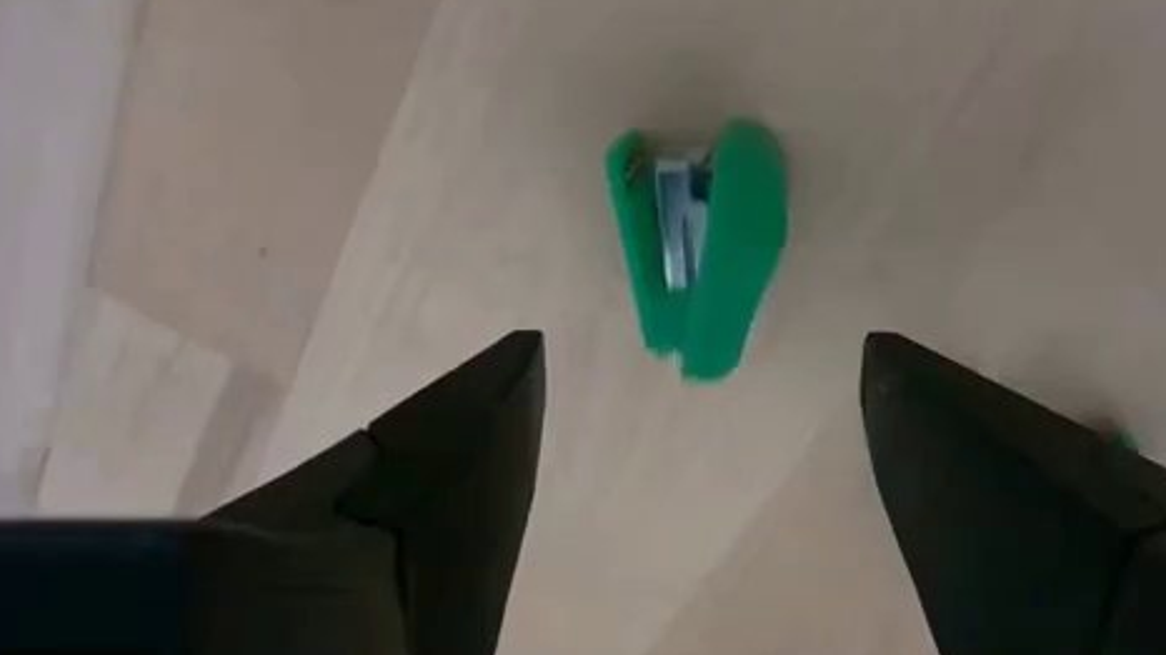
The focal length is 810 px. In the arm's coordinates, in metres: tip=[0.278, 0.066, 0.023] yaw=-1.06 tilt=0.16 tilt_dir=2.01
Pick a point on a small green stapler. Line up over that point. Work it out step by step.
Small green stapler: pixel (699, 243)
Going straight down, the gripper lands at: (713, 290)
Error right in the image ~ -0.002 m
Error up in the image ~ 0.007 m
Image right, in the arm's axes = (cos(yaw), sin(yaw)) = (cos(-1.06), sin(-1.06)) = (0.489, -0.872)
Image up, in the arm's axes = (-sin(yaw), cos(yaw)) = (0.872, 0.489)
Move = error right * image right + error up * image up = -0.002 * (0.489, -0.872) + 0.007 * (0.872, 0.489) = (0.005, 0.005) m
Target = tip + move = (0.278, 0.066) + (0.005, 0.005) = (0.283, 0.071) m
Length of the move = sqrt(0.005**2 + 0.005**2) = 0.007 m
Lined up before moving (within 0.02 m)? 0.007 < 0.02, so yes
